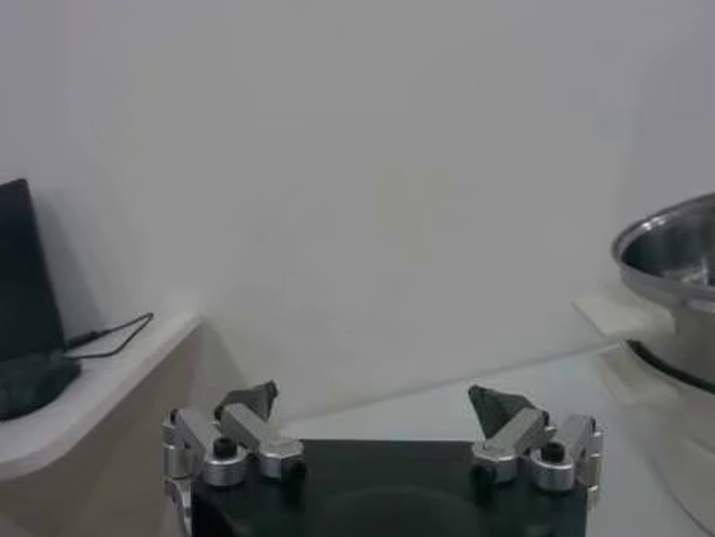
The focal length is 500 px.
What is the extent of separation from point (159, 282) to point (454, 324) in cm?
44.5

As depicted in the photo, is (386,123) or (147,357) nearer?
(147,357)

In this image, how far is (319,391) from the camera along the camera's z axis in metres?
0.763

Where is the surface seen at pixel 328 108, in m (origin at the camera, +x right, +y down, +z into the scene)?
(-0.038, -0.212, 0.661)

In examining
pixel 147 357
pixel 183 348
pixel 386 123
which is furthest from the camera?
pixel 183 348

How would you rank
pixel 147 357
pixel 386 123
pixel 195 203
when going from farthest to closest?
pixel 195 203
pixel 386 123
pixel 147 357

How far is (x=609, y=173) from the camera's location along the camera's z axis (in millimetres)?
643

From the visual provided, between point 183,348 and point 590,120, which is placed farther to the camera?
point 183,348

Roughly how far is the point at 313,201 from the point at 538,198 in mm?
304

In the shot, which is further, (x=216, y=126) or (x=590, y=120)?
(x=216, y=126)

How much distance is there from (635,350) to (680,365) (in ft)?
0.182

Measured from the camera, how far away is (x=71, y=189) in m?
0.730

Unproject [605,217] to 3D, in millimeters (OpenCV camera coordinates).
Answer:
(328, -68, 657)

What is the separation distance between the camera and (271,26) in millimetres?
644

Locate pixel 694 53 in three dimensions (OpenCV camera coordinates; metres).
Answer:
(0.409, -0.260, 0.599)

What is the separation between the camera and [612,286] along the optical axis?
40.9cm

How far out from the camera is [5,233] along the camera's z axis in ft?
2.358

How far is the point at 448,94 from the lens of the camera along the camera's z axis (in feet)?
2.103

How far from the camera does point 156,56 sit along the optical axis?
0.668m

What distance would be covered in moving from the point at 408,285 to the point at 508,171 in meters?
0.204

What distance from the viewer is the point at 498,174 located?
0.659m

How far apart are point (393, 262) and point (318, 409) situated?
259 mm

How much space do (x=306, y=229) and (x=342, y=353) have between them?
7.58 inches
